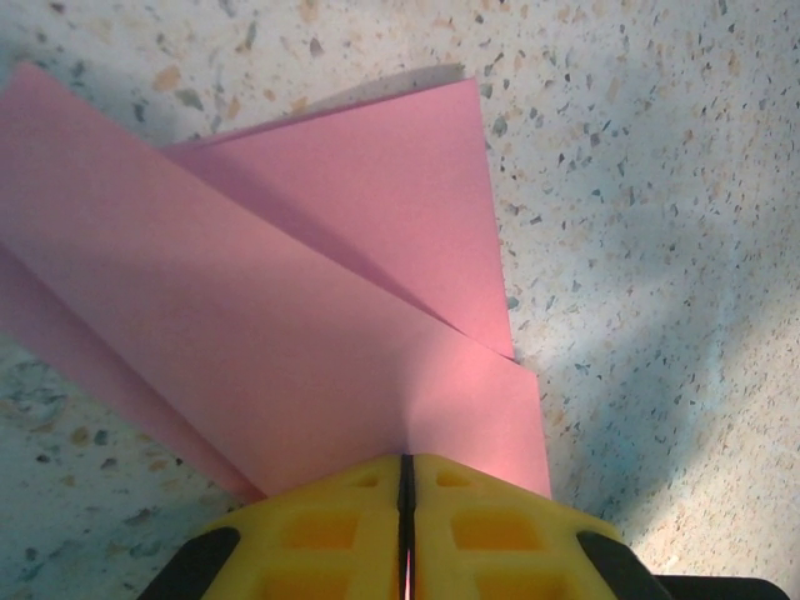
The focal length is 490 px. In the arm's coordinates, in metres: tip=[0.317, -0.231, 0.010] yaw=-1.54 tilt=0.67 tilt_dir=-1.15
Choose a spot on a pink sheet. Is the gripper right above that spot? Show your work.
Pink sheet: pixel (281, 365)
Spot straight below the gripper: (401, 474)
Gap right in the picture: about -0.022 m
Gap up in the picture: about 0.028 m
Picture right, in the arm's axes = (cos(yaw), sin(yaw)) = (cos(-1.54), sin(-1.54)) = (0.031, -1.000)
Picture up, in the arm's axes = (-sin(yaw), cos(yaw)) = (1.000, 0.031)
Move = gap right * picture right + gap up * picture up = -0.022 * (0.031, -1.000) + 0.028 * (1.000, 0.031) = (0.027, 0.023) m
Goal = tip + move = (0.317, -0.231) + (0.027, 0.023) = (0.344, -0.208) m
Distance to move = sqrt(0.027^2 + 0.023^2) = 0.035 m
Lined up (within 0.02 m)? 0.035 >= 0.02, so no
